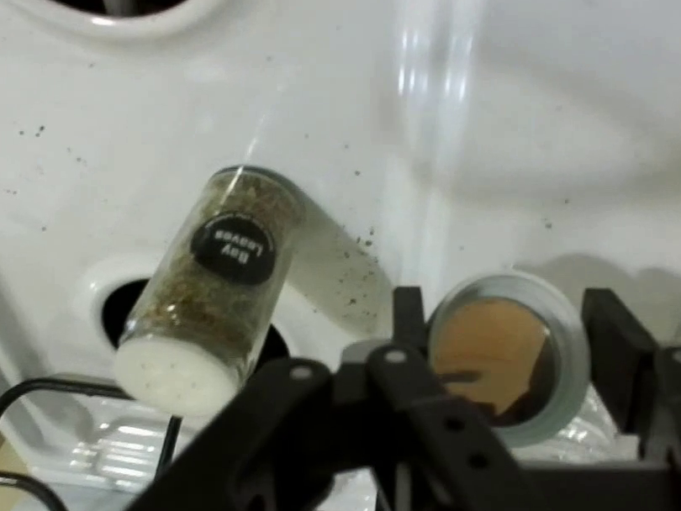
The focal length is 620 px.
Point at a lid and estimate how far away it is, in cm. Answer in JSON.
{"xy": [514, 361], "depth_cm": 17.0}
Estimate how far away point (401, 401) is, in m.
0.105
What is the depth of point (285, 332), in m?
0.312
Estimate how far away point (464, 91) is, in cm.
19.4
